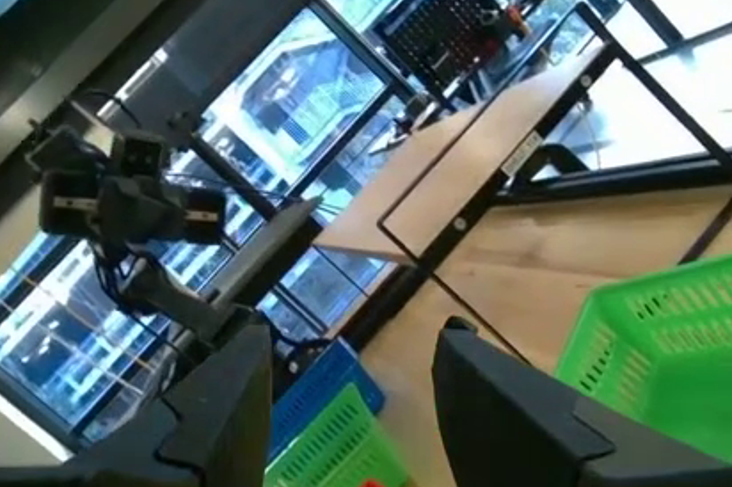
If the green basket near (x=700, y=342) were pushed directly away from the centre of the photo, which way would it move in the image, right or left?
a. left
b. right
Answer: b
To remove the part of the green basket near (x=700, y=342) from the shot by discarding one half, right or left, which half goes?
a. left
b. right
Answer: b
